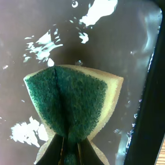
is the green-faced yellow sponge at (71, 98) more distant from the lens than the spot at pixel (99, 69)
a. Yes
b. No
b. No
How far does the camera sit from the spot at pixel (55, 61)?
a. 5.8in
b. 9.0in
a. 5.8in
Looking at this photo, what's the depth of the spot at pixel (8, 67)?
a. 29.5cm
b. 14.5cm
b. 14.5cm
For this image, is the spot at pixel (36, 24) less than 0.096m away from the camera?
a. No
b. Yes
a. No
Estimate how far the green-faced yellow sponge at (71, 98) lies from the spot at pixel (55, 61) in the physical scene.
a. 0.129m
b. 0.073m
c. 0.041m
b. 0.073m
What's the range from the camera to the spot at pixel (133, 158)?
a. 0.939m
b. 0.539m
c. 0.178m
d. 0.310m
c. 0.178m
